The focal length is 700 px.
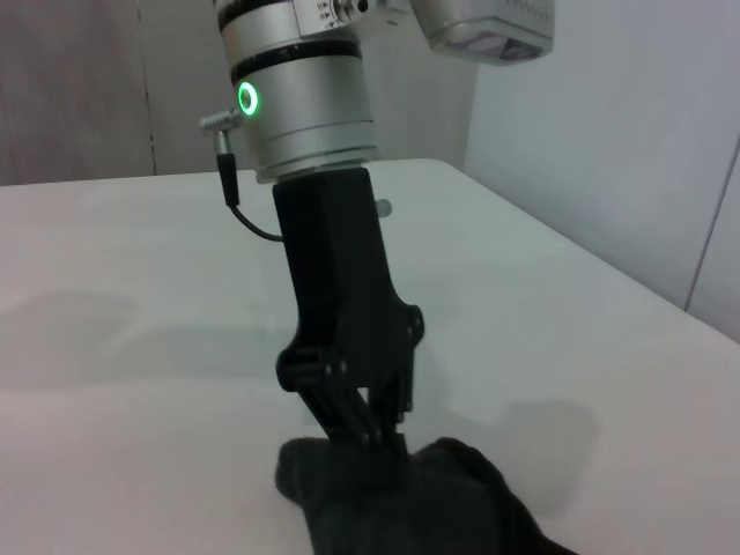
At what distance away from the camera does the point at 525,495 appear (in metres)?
0.372

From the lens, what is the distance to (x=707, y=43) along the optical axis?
0.553 metres

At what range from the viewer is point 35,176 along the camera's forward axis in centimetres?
180.6

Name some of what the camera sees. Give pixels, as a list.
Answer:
- rag [428, 513]

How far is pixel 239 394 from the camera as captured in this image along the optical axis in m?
0.427

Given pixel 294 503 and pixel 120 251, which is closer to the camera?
pixel 294 503

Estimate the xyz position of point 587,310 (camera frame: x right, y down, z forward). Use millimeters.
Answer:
(170, 24, 567)

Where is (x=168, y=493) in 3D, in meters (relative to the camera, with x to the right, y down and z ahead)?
(-0.104, 0.106, 0.352)

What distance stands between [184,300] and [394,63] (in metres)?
0.779

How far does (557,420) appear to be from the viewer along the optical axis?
1.422 feet

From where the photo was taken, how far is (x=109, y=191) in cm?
70.0

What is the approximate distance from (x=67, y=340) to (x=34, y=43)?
1427mm

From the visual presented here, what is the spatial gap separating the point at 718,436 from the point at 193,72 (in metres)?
1.608

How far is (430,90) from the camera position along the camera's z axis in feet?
3.543

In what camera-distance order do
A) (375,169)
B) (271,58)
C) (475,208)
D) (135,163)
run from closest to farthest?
(271,58), (475,208), (375,169), (135,163)

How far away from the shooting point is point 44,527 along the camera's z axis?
12.83 inches

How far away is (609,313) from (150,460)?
368mm

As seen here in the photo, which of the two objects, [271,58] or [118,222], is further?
[118,222]
